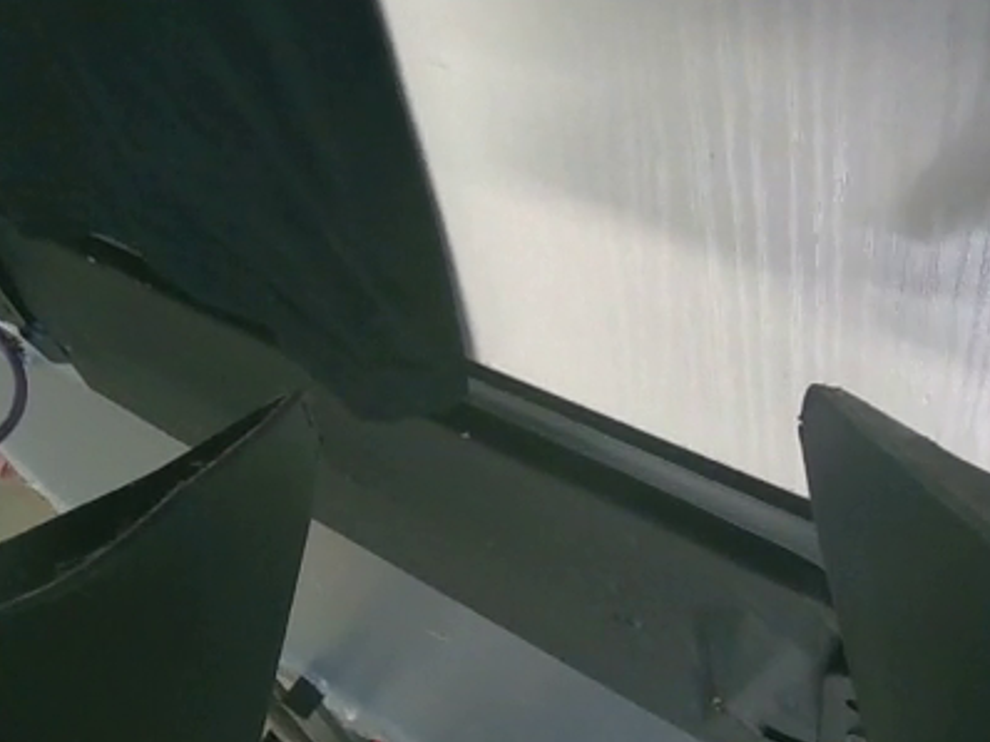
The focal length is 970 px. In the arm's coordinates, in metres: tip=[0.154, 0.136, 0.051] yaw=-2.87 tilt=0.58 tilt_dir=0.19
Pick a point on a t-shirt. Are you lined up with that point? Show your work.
T-shirt: at (143, 8)
Going straight down, the gripper lands at: (700, 232)
Error right in the image ≈ -0.141 m
Error up in the image ≈ 0.003 m
Image right, in the arm's axes = (cos(yaw), sin(yaw)) = (cos(-2.87), sin(-2.87)) = (-0.963, -0.268)
Image up, in the arm's axes = (-sin(yaw), cos(yaw)) = (0.268, -0.963)
Move = error right · image right + error up · image up = -0.141 · (-0.963, -0.268) + 0.003 · (0.268, -0.963) = (0.137, 0.035) m
Goal = tip + move = (0.154, 0.136) + (0.137, 0.035) = (0.291, 0.171) m
Distance to move = √(0.137² + 0.035²) = 0.141 m
Lined up (within 0.02 m)? 0.141 ≥ 0.02, so no
